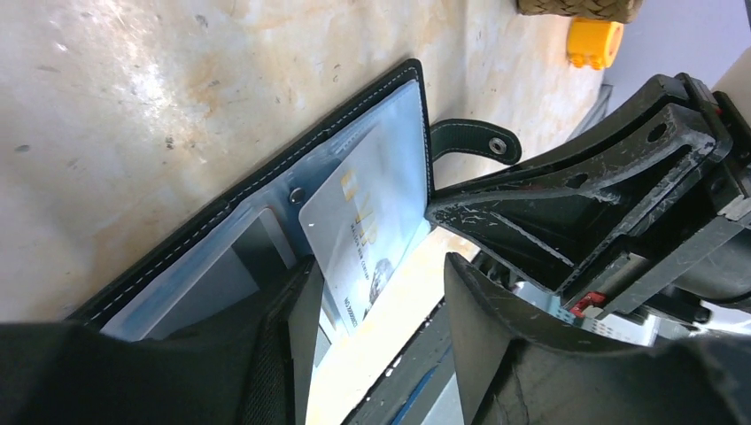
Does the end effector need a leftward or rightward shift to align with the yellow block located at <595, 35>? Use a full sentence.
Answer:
With the gripper as reference, the yellow block located at <595, 35> sits to the right.
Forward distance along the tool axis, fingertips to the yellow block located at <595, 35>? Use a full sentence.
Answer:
Only counting the approach direction, the yellow block located at <595, 35> is forward of the fingertip plane by 24.0 cm.
